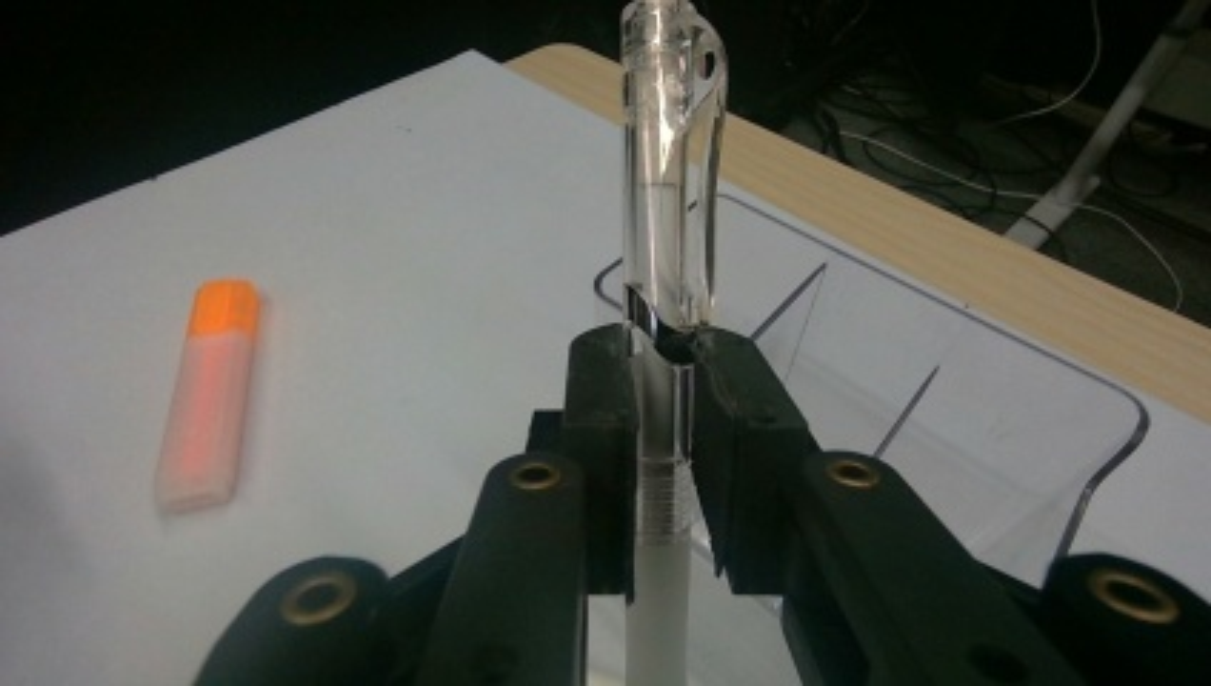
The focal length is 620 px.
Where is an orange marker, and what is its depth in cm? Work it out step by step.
Position in the image: (198, 453)
Endpoints: (177, 391), (244, 402)
Span in the image = sqrt((244 - 177)^2 + (402 - 391)^2) = 68 px
Real span: about 2.8 cm
Depth = focal length * real span / span in the image = 620 * 2.8 / 68 = 25.5 cm
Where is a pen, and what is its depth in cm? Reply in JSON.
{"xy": [675, 64], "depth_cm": 8.4}
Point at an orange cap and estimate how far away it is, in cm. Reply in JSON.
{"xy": [224, 307], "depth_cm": 28.4}
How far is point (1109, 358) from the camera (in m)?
0.317
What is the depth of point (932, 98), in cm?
161.3
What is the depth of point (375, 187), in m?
0.372
